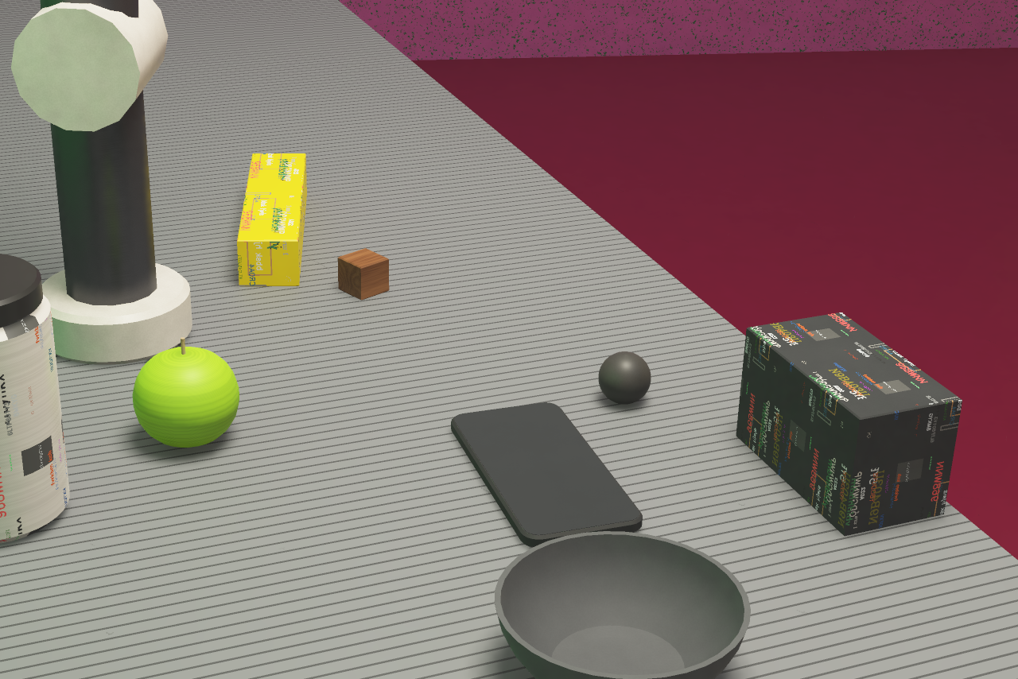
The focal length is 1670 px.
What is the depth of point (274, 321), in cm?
117.2
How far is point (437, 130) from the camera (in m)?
1.555
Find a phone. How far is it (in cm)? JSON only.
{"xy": [543, 473], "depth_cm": 97.6}
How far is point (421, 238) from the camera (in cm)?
131.8
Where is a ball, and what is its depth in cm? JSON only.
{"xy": [624, 378], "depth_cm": 105.4}
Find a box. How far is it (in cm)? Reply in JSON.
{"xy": [847, 422], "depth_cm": 91.7}
